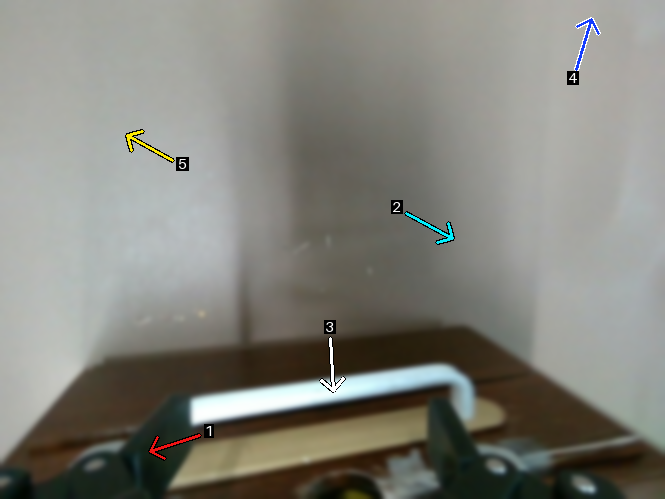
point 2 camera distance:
38.2 cm
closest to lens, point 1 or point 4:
Point 1
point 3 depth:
22.5 cm
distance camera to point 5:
30.7 cm
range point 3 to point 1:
12.0 cm
